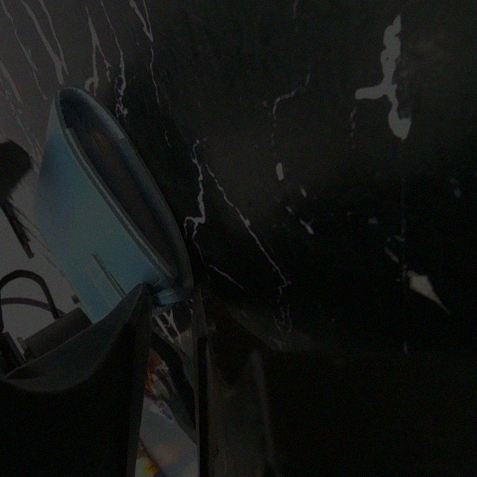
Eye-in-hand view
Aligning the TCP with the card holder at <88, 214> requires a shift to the left.
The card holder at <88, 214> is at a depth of 0.152 meters.
